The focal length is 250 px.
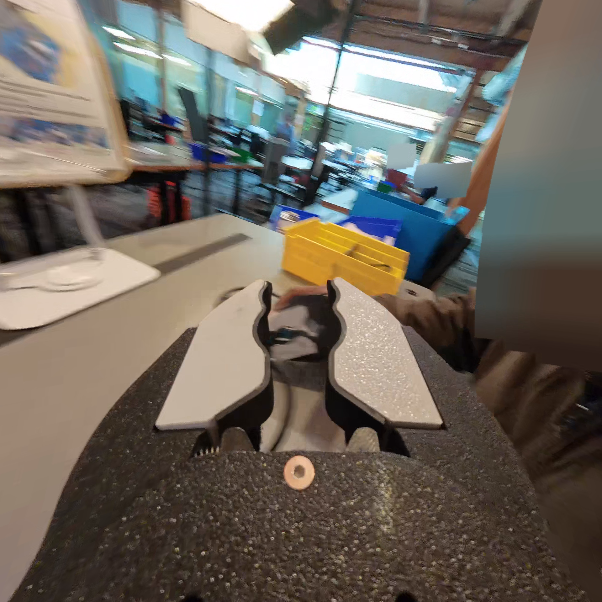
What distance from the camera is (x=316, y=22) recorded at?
56.6 cm

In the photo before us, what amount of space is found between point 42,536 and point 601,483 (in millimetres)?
437

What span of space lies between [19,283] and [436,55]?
262.66 inches

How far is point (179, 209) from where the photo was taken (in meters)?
2.582

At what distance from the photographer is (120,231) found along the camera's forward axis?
2421mm

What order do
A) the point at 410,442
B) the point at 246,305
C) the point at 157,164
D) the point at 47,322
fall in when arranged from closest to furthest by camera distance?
1. the point at 410,442
2. the point at 246,305
3. the point at 47,322
4. the point at 157,164

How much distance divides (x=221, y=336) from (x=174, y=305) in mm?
403

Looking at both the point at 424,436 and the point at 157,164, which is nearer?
the point at 424,436

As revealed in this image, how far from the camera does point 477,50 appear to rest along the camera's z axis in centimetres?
425.1

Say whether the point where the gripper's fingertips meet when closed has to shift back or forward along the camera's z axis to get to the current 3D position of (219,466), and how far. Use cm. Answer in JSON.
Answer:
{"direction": "back", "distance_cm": 9.3}

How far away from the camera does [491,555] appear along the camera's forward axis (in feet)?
0.131

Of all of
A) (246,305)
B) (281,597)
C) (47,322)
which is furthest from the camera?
(47,322)

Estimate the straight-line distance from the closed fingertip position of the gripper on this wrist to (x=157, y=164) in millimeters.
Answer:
2179

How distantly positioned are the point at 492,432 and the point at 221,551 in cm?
6.2

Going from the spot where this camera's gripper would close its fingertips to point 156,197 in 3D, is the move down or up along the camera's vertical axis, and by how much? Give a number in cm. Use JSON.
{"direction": "up", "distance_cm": 103.5}

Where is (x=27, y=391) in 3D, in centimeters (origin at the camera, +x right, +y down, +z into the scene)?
(-29.7, 9.8, 27.4)

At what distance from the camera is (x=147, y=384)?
0.072m

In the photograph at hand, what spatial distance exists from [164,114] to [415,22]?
454.1cm

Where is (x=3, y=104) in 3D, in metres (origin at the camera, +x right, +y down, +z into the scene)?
(-0.385, -0.254, 0.327)

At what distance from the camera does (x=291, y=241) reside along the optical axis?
59.6cm

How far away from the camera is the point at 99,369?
0.312 m

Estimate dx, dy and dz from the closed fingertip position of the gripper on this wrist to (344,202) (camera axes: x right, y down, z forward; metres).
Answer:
(0.356, -0.793, 1.919)

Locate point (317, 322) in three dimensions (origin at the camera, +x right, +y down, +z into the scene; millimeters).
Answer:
(22, 29, 339)

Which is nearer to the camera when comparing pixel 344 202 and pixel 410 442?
pixel 410 442

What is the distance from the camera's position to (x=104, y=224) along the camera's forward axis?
97.37 inches

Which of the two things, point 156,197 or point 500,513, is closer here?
point 500,513

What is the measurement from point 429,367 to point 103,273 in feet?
1.842
